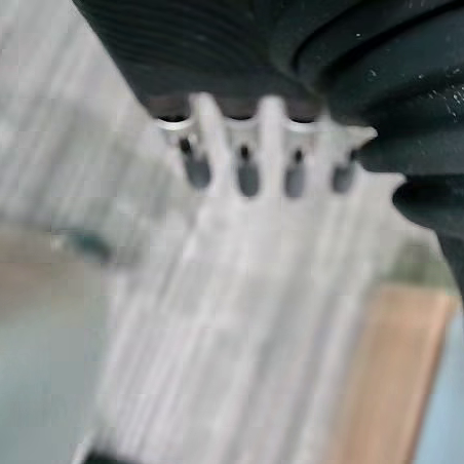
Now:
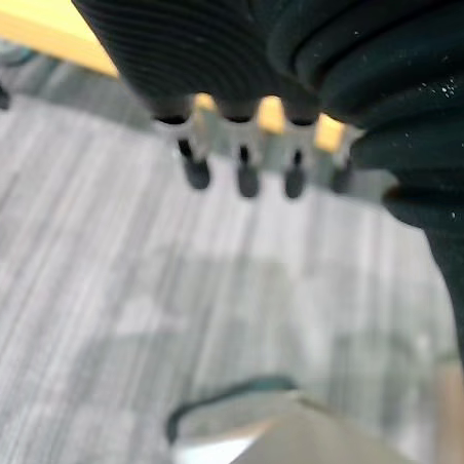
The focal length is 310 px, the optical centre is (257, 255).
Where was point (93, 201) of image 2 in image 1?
[81, 83]
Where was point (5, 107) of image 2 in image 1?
out of view
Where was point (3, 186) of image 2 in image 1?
out of view
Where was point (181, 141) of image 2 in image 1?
on the gripper
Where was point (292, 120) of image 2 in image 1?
on the gripper
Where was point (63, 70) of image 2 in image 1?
out of view
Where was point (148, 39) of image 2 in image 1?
on the gripper
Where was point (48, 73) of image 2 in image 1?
out of view
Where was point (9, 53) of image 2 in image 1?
out of view
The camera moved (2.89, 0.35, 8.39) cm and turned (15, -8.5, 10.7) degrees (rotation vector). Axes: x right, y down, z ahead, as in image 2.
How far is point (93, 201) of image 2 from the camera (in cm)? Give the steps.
Same point in image 1: (81, 83)
Lens distortion: small
Corrected for the turn = (81, 83) rotated by (-15, 8.5, -10.7) degrees = (132, 210)
Disparity in x = 132 − 93 = 39 px
Pixels from centre = 132 − 257 = -125 px
Depth = (focal length × move right − pixels from centre × move ahead) / disparity = (310 × 2.89 − (-125) × 8.39) / 39 = (895.9 − (-1048.75)) / 39 = 1944.65 / 39 = 49.9 cm
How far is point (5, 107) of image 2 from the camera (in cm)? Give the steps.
Same point in image 1: out of view, so can't triangulate
Depth by eye ≈ 51.9 cm
